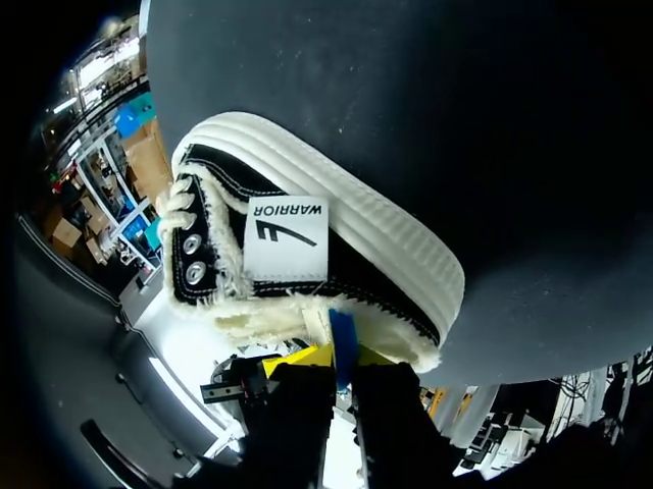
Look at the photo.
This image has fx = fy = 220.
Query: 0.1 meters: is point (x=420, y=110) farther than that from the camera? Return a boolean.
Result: False
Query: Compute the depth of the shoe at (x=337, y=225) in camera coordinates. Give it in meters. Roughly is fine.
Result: 0.09 meters
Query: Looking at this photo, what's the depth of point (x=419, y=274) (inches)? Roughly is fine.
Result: 3 inches
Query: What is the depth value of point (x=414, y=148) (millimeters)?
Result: 76 millimeters
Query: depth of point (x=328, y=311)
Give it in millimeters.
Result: 85 millimeters
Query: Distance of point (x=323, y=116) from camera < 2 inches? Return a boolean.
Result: False
